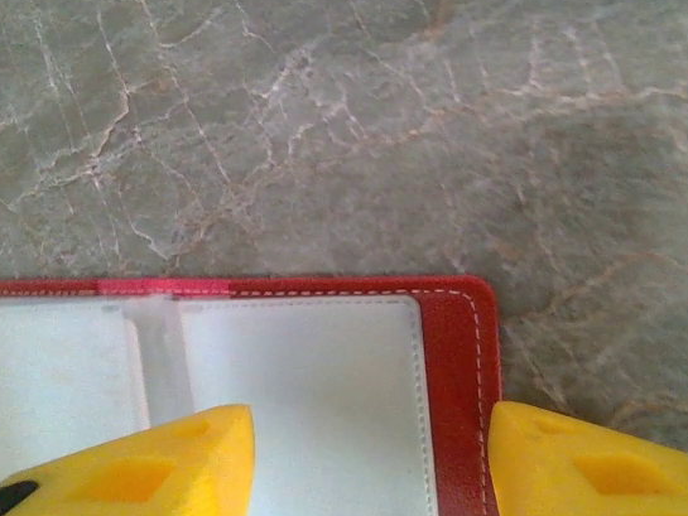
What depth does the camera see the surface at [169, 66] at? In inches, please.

Around 4.5 in.

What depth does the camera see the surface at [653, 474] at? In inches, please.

Around 2.6 in.

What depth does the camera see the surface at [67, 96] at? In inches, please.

Around 5.1 in.

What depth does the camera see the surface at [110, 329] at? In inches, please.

Around 5.2 in.

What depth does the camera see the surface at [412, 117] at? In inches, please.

Around 3.7 in.

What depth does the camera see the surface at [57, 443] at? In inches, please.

Around 5.8 in.

